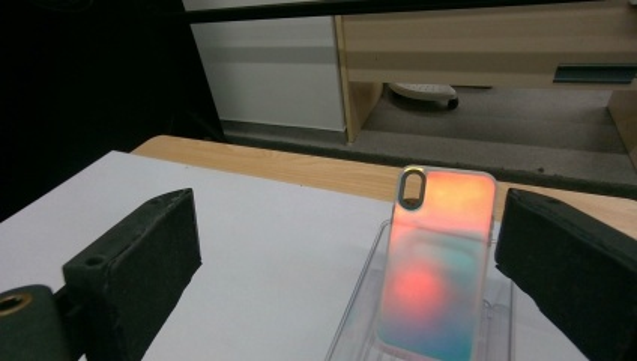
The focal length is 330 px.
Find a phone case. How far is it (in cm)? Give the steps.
Position in the image: (427, 319)
Endpoints: (389, 257), (484, 271)
Size in pixels = sqrt((484 - 389)^2 + (271 - 257)^2) = 96 px
Physical size ≈ 6.8 cm
Depth = focal length * physical size / size in pixels = 330 * 6.8 / 96 = 23.4 cm
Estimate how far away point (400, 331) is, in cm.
25.0
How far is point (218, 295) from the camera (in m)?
0.327
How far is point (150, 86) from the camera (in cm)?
137.6
